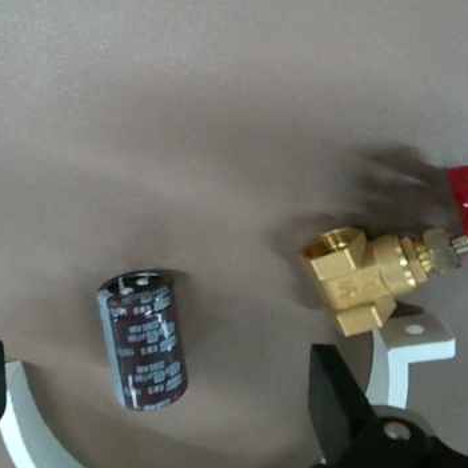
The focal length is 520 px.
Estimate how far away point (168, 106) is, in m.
0.202
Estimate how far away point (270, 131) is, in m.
0.202
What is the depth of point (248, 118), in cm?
20.2
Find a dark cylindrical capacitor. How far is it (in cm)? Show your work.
Position in the image: (136, 300)
Endpoints: (132, 272), (152, 408)
Apparent size = √((152 − 132)² + (408 − 272)²) = 137 px
Real size ≈ 5.2 cm
Distance = focal length × real size ÷ apparent size = 520 × 5.2 ÷ 137 = 19.7 cm
